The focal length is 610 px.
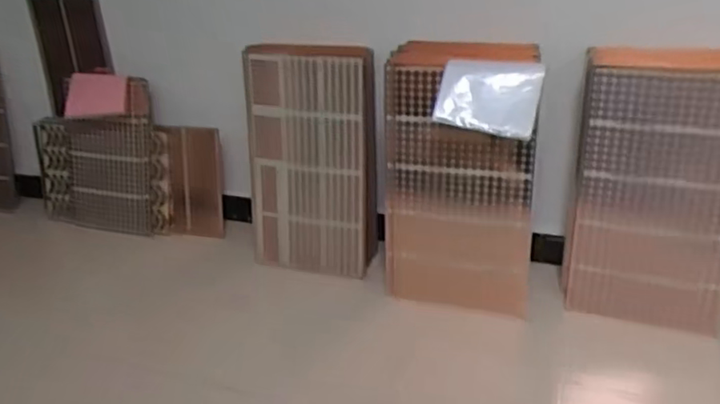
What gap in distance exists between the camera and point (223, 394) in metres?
1.65

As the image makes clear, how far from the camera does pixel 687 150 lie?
4.218 feet

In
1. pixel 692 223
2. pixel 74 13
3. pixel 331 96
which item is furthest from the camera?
pixel 74 13

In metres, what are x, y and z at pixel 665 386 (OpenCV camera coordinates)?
(0.697, 0.420, 1.372)

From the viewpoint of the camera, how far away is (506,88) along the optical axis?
4.164 ft

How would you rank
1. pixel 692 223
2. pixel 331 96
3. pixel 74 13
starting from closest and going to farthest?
pixel 692 223 < pixel 331 96 < pixel 74 13

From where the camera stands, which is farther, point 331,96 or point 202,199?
point 202,199

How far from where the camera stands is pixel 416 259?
4.853ft

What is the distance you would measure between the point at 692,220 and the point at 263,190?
3.483 feet

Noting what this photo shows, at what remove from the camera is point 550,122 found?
5.503ft

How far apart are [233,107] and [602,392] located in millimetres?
1381

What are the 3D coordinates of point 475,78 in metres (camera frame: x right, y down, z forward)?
(0.244, -0.260, 1.276)

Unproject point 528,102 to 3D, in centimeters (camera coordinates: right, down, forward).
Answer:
(35.3, -21.0, 126.5)

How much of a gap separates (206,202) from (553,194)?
3.364 feet

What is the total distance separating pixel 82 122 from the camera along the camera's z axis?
6.050 ft

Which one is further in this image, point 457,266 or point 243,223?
point 243,223

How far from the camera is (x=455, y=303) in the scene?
1.47m

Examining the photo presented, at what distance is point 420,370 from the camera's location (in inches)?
57.24

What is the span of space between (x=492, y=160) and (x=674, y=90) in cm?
40.6

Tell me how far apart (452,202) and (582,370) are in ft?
1.64

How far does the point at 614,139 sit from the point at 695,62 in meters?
0.22

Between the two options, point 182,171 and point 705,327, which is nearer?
point 705,327

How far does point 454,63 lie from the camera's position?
4.319 feet
